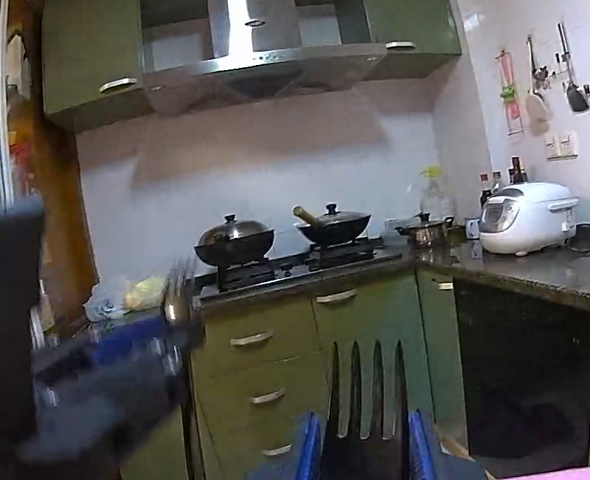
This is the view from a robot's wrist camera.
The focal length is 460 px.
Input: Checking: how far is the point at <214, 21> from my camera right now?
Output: 1.73 m.
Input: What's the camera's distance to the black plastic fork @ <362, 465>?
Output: 0.11 m.
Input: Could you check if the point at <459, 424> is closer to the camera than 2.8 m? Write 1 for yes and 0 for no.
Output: 1
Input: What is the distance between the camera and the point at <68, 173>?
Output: 1.84 m.
